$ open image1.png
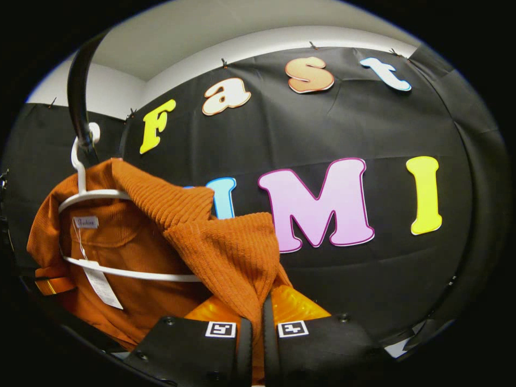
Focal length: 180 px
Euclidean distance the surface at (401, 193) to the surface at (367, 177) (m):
0.14
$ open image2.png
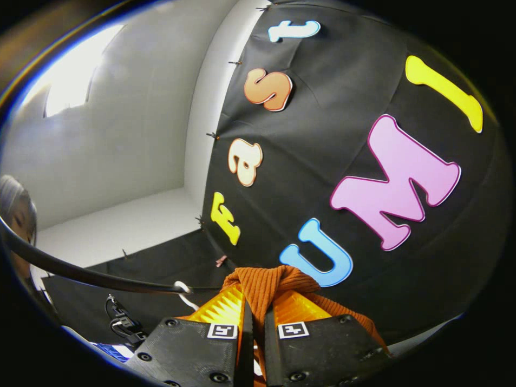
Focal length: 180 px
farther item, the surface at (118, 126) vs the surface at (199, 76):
surface at (199, 76)
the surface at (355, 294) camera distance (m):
0.49
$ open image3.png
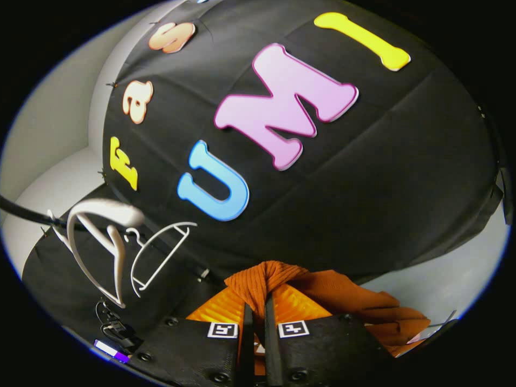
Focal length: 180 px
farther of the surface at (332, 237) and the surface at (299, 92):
surface at (332, 237)
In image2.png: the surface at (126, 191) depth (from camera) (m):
1.95
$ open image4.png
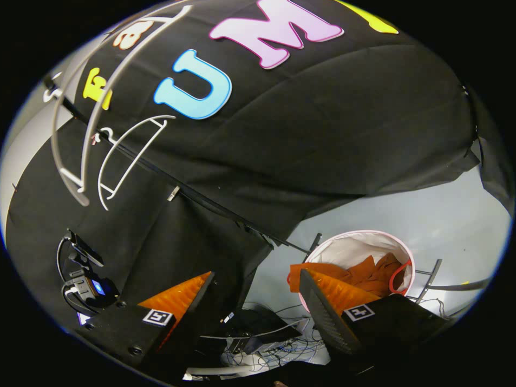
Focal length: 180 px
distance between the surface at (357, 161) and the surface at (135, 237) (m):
1.25
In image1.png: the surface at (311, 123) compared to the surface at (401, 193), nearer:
surface at (401, 193)
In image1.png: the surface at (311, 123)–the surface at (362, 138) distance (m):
0.18
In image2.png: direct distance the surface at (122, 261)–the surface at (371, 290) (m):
1.85
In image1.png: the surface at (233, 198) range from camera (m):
0.58
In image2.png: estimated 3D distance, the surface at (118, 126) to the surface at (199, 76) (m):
1.14
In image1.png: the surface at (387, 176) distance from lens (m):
0.43
